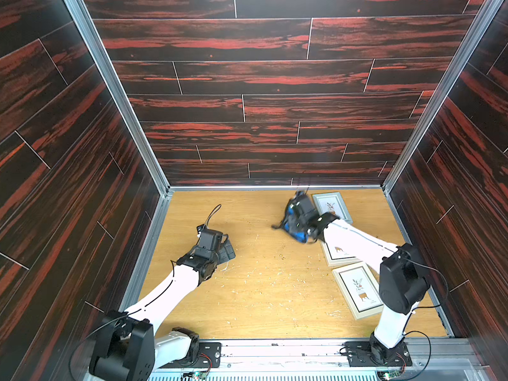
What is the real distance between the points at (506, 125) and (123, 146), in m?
1.25
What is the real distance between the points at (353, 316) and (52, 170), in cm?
101.1
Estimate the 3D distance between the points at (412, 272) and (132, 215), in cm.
100.6
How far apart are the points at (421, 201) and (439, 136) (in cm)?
26.6
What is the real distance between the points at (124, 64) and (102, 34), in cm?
9.0
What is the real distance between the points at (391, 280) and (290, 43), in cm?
75.0
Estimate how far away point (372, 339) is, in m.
0.66
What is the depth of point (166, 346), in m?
0.54
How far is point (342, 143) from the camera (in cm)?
103.9
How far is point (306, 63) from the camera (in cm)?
78.7
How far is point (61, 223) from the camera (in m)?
0.63
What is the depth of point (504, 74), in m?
0.65
